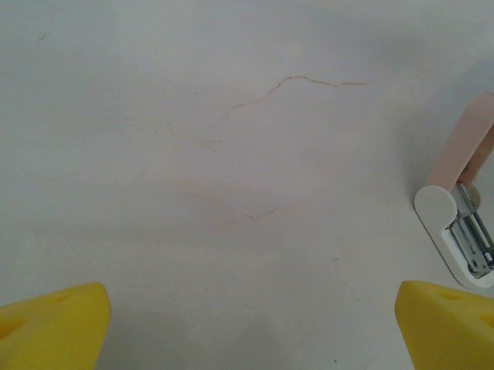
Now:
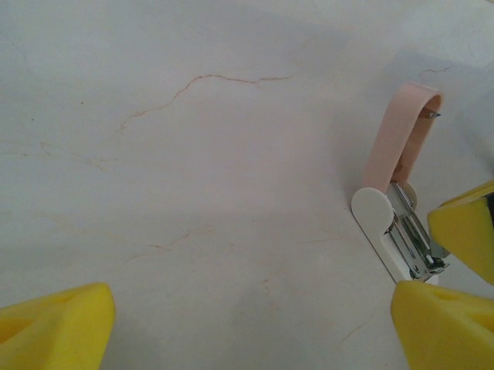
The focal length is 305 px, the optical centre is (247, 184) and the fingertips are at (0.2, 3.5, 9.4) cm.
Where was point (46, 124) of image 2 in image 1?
[170, 108]
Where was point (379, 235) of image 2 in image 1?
[440, 230]
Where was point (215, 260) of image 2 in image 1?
[295, 235]
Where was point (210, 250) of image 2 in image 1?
[291, 226]
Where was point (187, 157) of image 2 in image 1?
[276, 146]
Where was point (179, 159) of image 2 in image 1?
[270, 148]
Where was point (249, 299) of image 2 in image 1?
[321, 272]
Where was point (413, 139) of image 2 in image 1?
[484, 144]
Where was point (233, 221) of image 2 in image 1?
[311, 205]
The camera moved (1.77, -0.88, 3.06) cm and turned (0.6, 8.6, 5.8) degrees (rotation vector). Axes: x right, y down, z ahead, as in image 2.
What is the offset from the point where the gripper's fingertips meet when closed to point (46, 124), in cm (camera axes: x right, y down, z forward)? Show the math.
Match in image 1: (170, 108)
Lens distortion: small
With the camera's turn undone = (170, 108) rotated by (-0.6, -8.6, -5.8) degrees = (112, 118)
Disparity in x = 112 - 46 = 66 px
Pixels from centre = 112 - 247 = -135 px
Depth = (focal length * move right - pixels from centre * move ahead) / disparity = (305 * 1.77 - (-135) * 3.06) / 66 = (539.85 - (-413.1)) / 66 = 952.95 / 66 = 14.4 cm
Right of the camera = (x - centre x) * depth / focal length = (46 - 247) * 14.4 / 305 = -9.5 cm
Down from the camera = (y - centre y) * depth / focal length = (124 - 184) * 14.4 / 305 = -2.8 cm
Offset = (right, down, depth) - fingertips = (-9.5, -2.8, 14.4) - (0.2, 3.5, 9.4) = (-9.7, -6.3, 5.0) cm
If I closed now, would that point be between the fingertips? no
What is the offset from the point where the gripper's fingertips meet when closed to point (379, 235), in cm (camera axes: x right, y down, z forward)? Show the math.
Match in image 1: (440, 230)
Lens distortion: small
With the camera's turn undone = (440, 230) rotated by (-0.6, -8.6, -5.8) degrees = (385, 214)
Disparity in y = 214 - 235 = -21 px
Pixels from centre = 214 - 184 = 30 px
Depth = (focal length * move down - pixels from centre * move ahead) / disparity = (305 * (-0.88) - 30 * 3.06) / (-21) = (-268.4 - 91.8) / (-21) = -360.2 / (-21) = 17.2 cm
Right of the camera = (x - centre x) * depth / focal length = (379 - 247) * 17.2 / 305 = 7.4 cm
Down from the camera = (y - centre y) * depth / focal length = (235 - 184) * 17.2 / 305 = 2.9 cm
Offset = (right, down, depth) - fingertips = (7.4, 2.9, 17.2) - (0.2, 3.5, 9.4) = (7.2, -0.6, 7.8) cm
If I closed now, would that point be between the fingertips? no
